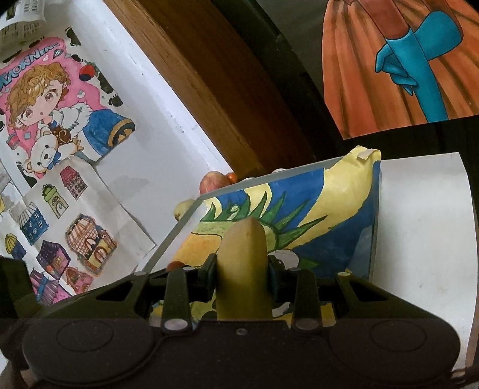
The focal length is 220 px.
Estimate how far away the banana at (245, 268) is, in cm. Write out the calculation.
Actual span ≈ 2.7 cm
Opposite edges: (216, 269), (267, 268)
Apparent span = √((267 − 216)² + (269 − 268)²) = 51 px
Distance = focal length × actual span / apparent span = 220 × 2.7 / 51 = 11.6 cm
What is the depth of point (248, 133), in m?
0.44
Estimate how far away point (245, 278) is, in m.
0.11
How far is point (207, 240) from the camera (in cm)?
37.5
